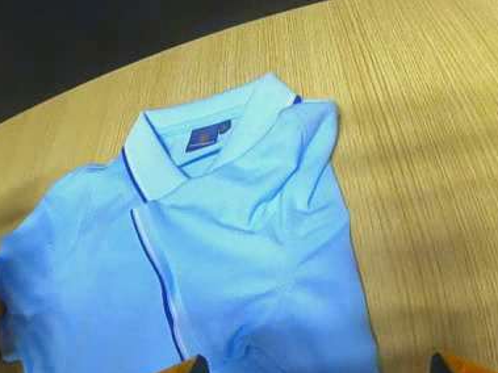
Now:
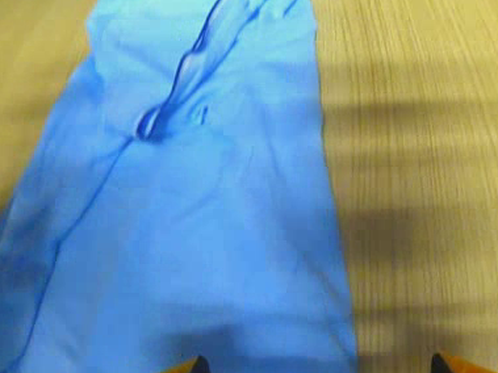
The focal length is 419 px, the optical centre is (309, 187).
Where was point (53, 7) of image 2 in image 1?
[51, 166]
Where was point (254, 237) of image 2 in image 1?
out of view
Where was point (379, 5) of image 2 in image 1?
[416, 172]
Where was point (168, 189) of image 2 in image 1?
out of view
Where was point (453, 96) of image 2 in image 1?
out of view
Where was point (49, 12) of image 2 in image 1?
[49, 173]
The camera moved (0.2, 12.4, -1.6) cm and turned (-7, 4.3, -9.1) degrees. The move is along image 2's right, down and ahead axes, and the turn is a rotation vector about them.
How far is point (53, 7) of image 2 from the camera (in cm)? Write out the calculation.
Same point in image 1: (51, 166)
Lens distortion: too large to triangulate
Depth ≈ 39.3 cm
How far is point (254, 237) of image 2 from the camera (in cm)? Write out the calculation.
Same point in image 1: out of view, so can't triangulate
Depth ≈ 21.4 cm
